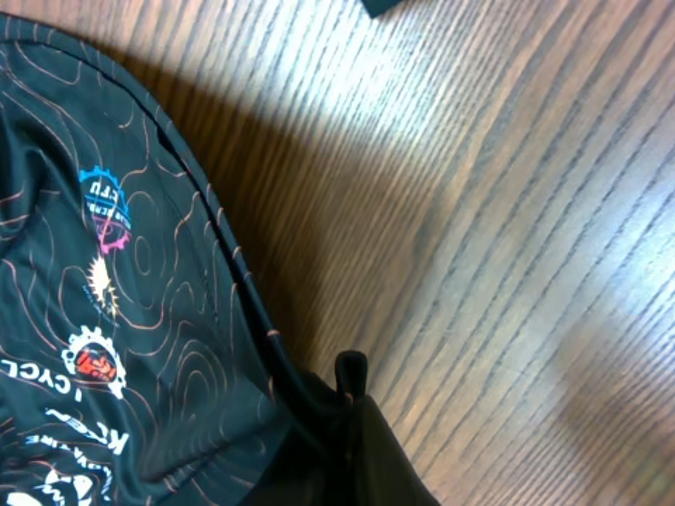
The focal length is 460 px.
### What depth does the camera see the spot at [367, 325] at? A rough figure will do.
Approximately 23 cm.

### Let me check the distance from the spot at [68, 153] to the spot at [151, 114]. A rough figure will do.
They're about 6 cm apart.

### Depth to the spot at [68, 153], please. A rough figure will do.
Around 23 cm.

